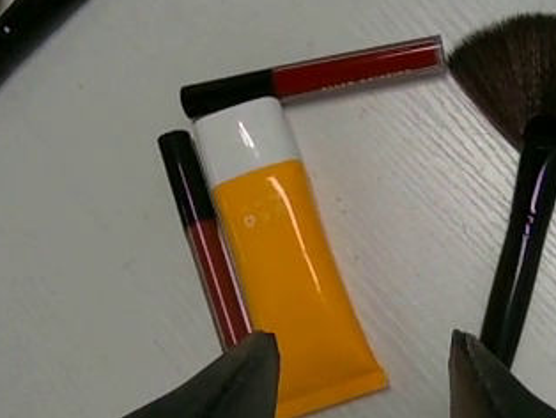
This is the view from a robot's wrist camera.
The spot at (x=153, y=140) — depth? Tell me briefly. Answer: 30 centimeters from the camera.
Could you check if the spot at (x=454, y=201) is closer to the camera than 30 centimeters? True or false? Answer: true
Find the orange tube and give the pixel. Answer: (x=289, y=280)
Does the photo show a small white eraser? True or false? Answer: false
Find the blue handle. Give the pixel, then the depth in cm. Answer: I don't see the blue handle anywhere in the frame.
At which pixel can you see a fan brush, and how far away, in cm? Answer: (x=533, y=139), 24 centimeters
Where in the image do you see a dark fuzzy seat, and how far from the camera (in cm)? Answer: I can't find the dark fuzzy seat in this picture.
